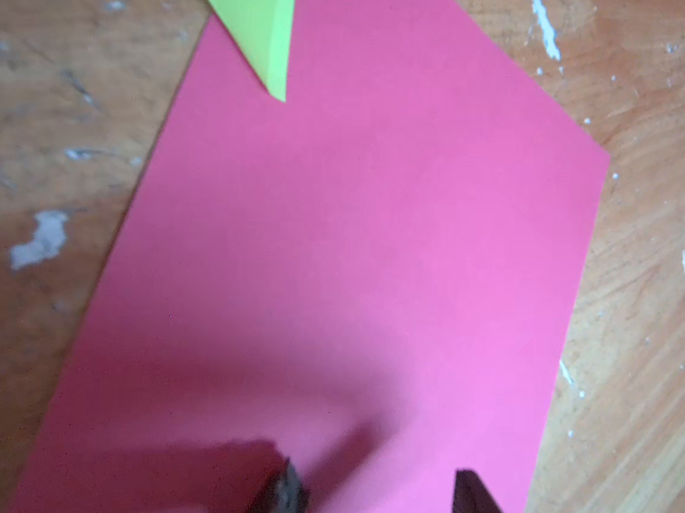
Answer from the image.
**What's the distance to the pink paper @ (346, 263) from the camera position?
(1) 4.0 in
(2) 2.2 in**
(1) 4.0 in

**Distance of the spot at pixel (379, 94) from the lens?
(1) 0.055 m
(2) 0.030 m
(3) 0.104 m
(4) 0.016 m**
(3) 0.104 m

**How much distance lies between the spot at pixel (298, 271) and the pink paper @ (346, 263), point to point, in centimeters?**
1.3 cm

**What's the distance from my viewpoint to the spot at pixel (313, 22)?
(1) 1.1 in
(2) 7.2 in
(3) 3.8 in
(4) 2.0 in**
(3) 3.8 in

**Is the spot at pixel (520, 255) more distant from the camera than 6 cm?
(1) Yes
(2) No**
(1) Yes

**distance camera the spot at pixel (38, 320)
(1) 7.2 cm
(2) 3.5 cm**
(1) 7.2 cm

